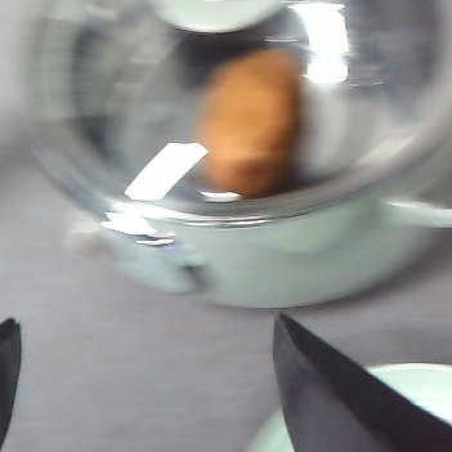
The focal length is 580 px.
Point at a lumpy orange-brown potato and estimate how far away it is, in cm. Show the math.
Position in the image: (250, 121)
Edges: (202, 115), (298, 129)
Size in the image = √((298 - 202)² + (129 - 115)²) = 97 px
Real size ≈ 5.4 cm
Depth = focal length · real size / size in the image = 580 · 5.4 / 97 = 32.3 cm
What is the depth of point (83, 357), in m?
0.391
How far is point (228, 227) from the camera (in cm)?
25.9
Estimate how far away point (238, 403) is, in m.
0.348
